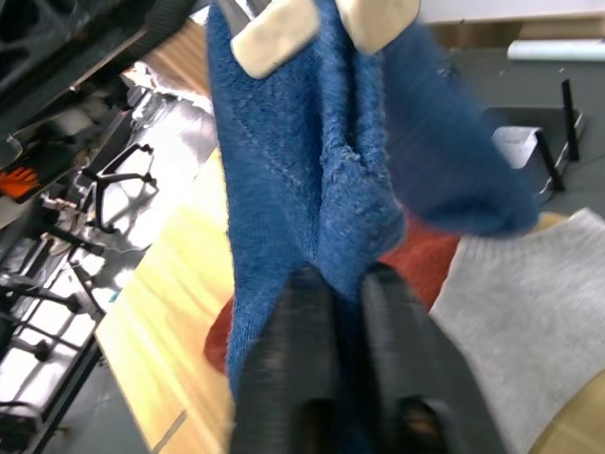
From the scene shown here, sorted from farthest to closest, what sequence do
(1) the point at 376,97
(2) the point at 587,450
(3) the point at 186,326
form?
(3) the point at 186,326 > (2) the point at 587,450 > (1) the point at 376,97

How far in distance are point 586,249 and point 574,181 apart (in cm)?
79.3

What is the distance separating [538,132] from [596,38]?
1.334 ft

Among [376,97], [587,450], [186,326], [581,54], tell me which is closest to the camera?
[376,97]

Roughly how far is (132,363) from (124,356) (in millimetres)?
19

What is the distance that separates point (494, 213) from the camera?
0.198 metres

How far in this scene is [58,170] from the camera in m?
0.147

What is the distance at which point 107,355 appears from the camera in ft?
1.474

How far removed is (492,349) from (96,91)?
0.220m

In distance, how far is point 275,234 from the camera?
112 mm

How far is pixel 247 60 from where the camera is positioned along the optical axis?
94 millimetres

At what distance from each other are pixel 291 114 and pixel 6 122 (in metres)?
0.080

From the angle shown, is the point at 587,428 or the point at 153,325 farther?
the point at 153,325

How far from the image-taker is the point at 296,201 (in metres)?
0.102

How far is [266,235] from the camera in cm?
11.4

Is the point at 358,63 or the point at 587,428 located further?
the point at 587,428

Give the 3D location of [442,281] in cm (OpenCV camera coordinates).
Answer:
(8.8, 3.4, 25.9)

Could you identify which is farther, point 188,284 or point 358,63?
point 188,284

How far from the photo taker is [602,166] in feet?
2.807

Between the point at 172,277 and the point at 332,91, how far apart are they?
1.320 feet

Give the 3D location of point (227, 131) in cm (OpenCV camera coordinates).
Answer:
(-2.0, -2.5, 11.0)

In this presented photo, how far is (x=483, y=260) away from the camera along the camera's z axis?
0.816ft

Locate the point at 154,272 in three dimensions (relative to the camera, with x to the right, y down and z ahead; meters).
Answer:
(-0.174, 0.054, 0.482)
